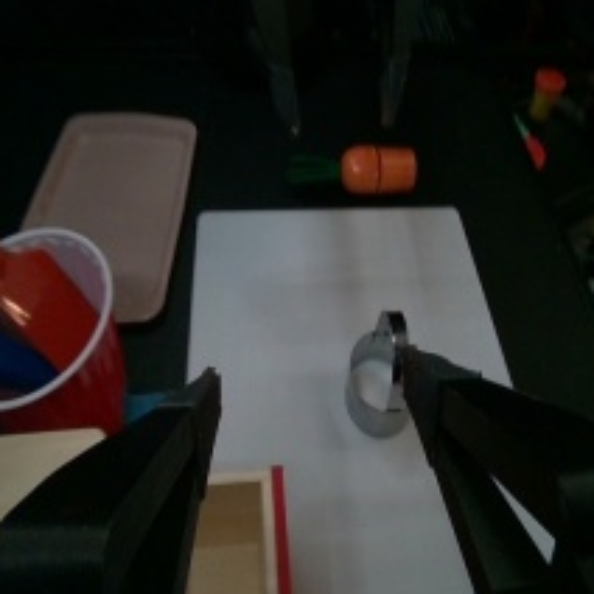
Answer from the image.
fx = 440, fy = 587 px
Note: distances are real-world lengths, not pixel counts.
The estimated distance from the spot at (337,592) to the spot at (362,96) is 433 millimetres.
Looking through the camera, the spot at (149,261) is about 428 millimetres away.
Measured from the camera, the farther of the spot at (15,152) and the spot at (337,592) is the spot at (15,152).
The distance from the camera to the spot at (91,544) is 70 millimetres.
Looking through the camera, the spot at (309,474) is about 332 millimetres away.
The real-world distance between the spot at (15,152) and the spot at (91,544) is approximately 536 millimetres.
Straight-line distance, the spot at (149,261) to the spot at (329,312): 178 millimetres.
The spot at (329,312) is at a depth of 402 millimetres.
